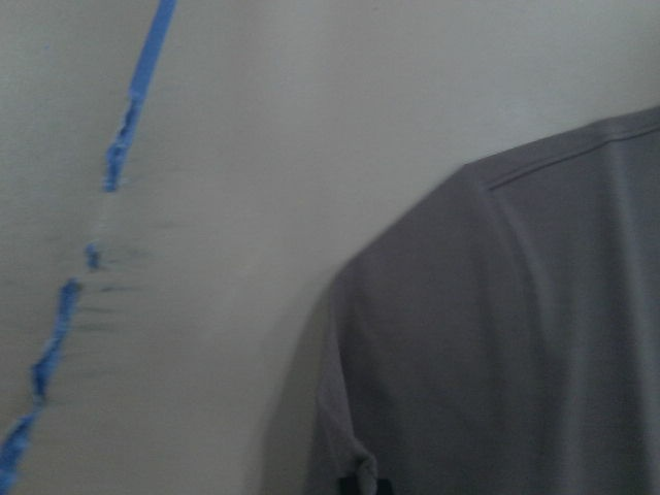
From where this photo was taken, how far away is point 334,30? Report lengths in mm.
I'd say 307 mm.
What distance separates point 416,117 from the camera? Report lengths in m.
Approximately 0.289 m.
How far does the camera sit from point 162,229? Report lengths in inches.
About 9.9 in.
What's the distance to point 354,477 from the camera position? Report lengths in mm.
Roughly 165 mm.
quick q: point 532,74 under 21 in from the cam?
Yes.
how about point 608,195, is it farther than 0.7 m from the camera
No.
